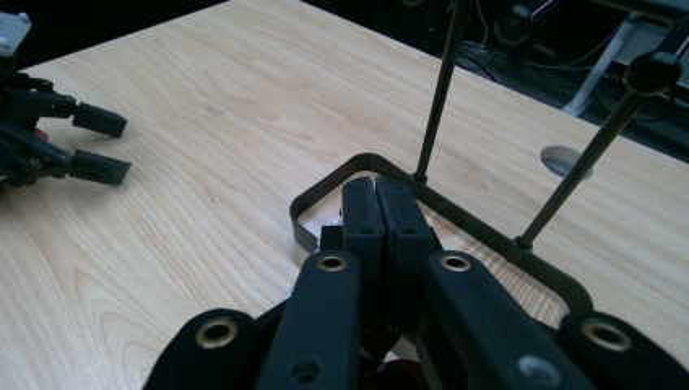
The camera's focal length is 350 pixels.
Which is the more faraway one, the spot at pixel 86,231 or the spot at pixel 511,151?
the spot at pixel 511,151
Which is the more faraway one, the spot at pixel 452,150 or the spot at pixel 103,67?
the spot at pixel 103,67
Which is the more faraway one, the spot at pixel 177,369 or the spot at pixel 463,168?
the spot at pixel 463,168
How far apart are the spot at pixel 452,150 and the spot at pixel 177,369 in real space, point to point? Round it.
34 cm
